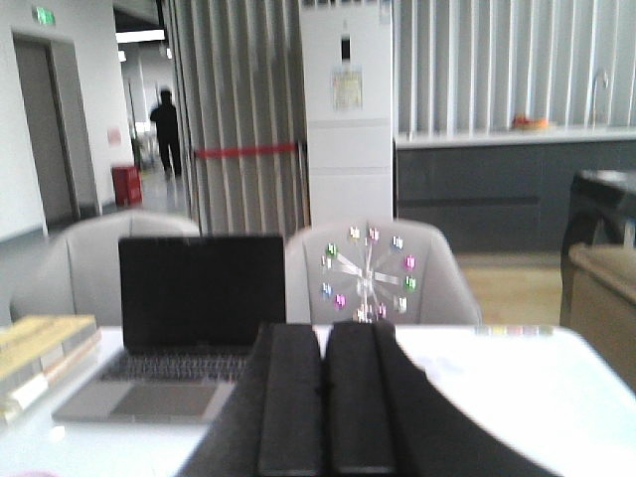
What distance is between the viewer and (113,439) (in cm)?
65.7

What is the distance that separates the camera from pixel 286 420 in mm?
81

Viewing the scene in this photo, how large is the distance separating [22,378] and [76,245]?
1.970 ft

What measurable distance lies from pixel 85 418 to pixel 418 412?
73.9 centimetres

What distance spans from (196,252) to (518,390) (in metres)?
0.56

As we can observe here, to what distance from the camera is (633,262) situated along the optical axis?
55.17 inches

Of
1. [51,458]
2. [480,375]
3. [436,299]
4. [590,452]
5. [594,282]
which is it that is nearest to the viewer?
[590,452]

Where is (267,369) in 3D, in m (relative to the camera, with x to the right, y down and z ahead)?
(-0.009, 0.028, 0.096)

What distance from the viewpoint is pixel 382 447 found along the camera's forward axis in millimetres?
77

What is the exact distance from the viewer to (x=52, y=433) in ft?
2.21

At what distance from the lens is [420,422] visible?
78 mm

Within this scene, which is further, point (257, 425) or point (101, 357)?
point (101, 357)

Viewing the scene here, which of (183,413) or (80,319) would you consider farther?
(80,319)

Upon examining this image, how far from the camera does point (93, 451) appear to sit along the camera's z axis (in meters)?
0.64

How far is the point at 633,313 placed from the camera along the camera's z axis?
1.30m

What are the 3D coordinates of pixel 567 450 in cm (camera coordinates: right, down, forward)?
(30.3, 26.8, 59.1)

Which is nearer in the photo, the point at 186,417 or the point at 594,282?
the point at 186,417

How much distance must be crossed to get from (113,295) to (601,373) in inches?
43.20

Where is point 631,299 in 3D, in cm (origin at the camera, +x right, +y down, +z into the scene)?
(84.7, 19.4, 132.0)

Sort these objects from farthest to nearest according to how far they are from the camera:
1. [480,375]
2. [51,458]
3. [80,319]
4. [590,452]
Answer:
[80,319]
[480,375]
[51,458]
[590,452]

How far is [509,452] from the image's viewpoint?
72 mm

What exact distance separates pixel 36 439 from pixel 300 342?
2.362ft

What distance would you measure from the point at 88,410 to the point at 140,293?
0.23 metres
